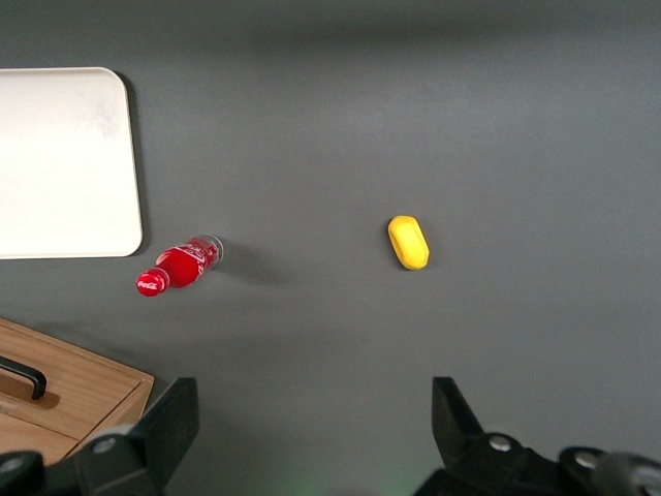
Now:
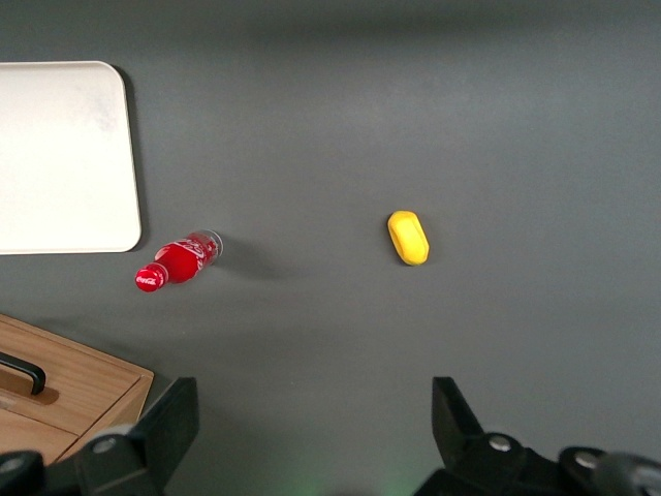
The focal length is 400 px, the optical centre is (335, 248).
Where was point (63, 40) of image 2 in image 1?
[66, 47]
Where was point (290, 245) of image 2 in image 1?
[291, 250]
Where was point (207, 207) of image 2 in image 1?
[208, 211]
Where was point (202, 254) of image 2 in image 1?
[203, 259]
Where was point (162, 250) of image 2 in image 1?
[163, 255]
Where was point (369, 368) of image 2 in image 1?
[369, 372]
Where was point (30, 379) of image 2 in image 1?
[31, 384]
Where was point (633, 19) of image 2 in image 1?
[631, 25]
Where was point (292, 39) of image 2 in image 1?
[293, 46]
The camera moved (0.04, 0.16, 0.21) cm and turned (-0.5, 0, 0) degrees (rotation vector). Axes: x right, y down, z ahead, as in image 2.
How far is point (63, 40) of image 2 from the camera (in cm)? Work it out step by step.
In image 1: (66, 47)
Lens distortion: small
Without the rotation = (66, 47) rotated by (0.5, 0, 0) degrees = (65, 43)
Parallax in y = 43 - 40 = 3 px, too small to triangulate
Estimated depth ≈ 54.0 cm
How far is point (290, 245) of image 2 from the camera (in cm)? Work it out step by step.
In image 1: (291, 250)
Lens distortion: small
Without the rotation = (291, 250) rotated by (0.5, 0, 0) degrees = (291, 247)
Parallax in y = 247 - 245 = 2 px, too small to triangulate
Estimated depth ≈ 59.6 cm
